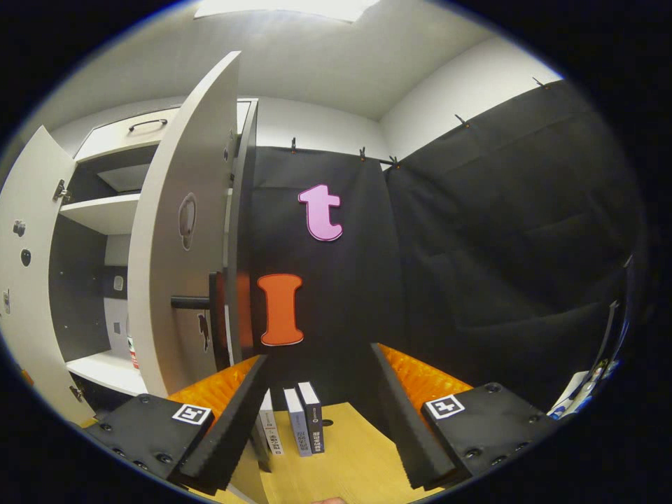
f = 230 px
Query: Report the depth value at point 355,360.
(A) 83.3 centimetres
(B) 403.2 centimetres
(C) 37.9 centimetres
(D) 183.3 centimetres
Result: A
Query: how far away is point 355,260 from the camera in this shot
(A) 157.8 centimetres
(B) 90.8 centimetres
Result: B
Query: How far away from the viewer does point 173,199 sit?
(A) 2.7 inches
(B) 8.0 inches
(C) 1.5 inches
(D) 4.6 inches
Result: D
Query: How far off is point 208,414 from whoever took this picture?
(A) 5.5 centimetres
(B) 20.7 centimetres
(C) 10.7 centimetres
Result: A
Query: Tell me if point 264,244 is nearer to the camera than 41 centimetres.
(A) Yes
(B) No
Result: B
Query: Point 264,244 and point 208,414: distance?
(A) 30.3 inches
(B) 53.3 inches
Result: A
